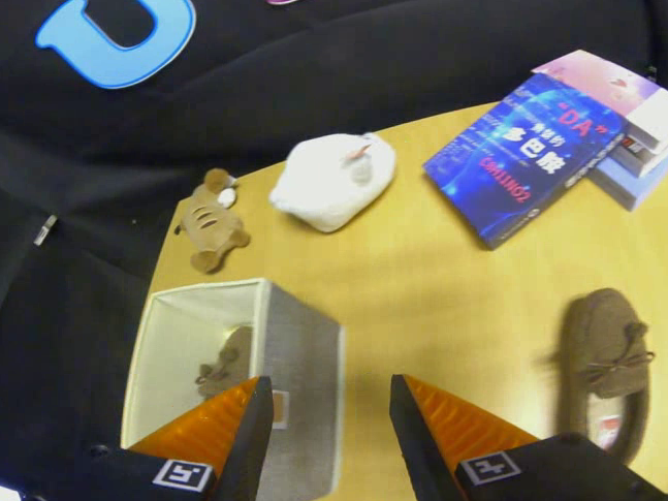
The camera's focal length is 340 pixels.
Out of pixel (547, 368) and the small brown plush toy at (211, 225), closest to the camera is pixel (547, 368).
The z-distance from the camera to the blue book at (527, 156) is 37.2 centimeters.
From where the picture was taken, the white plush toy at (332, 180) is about 45.5 centimeters away.
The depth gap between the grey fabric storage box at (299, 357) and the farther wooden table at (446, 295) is 8.1 centimeters.
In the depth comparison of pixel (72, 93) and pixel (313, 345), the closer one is pixel (313, 345).
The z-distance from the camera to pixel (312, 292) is 49.5 centimeters.
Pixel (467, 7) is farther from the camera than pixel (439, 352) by 5.7 centimeters.
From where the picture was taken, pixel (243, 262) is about 59.4 centimeters away.
